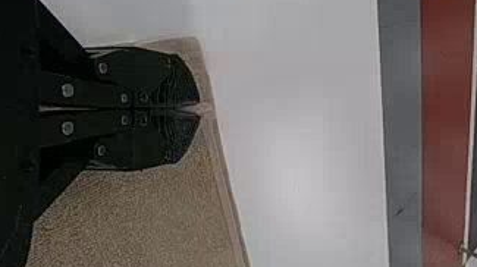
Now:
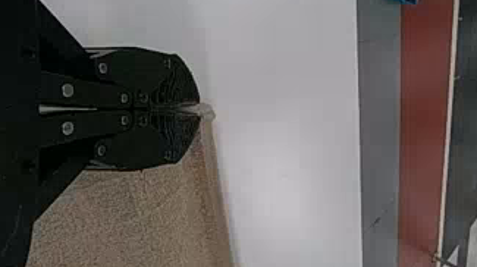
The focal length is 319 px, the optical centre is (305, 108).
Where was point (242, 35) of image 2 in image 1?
[253, 2]
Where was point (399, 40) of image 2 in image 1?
[419, 25]
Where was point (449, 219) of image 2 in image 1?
[475, 210]
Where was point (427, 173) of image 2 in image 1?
[451, 163]
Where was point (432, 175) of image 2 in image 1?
[456, 164]
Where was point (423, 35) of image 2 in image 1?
[444, 20]
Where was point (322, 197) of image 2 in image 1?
[344, 180]
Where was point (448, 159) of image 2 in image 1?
[473, 148]
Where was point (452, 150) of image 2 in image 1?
out of view
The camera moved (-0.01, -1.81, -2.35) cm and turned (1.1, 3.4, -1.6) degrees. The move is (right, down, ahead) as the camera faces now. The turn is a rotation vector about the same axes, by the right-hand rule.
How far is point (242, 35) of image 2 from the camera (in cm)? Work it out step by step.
Same point in image 1: (253, 2)
Lens distortion: small
With the camera's turn undone = (253, 2) rotated by (-1.1, -3.4, 1.6) degrees = (237, 6)
Parallax in y = 6 - 35 = -29 px
Pixels from centre = 6 - 108 = -102 px
Depth = (focal length * move down - pixels from centre * move ahead) / parallax = (319 * (-1.81) - (-102) * (-2.35)) / (-29) = (-577.39 - 239.7) / (-29) = -817.09 / (-29) = 28.2 cm
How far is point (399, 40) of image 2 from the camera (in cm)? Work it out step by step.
Same point in image 1: (419, 25)
Lens distortion: small
With the camera's turn undone = (419, 25) rotated by (-1.1, -3.4, 1.6) degrees = (400, 36)
Parallax in y = 36 - 40 = -4 px, too small to triangulate
Estimated depth ≈ 202.7 cm
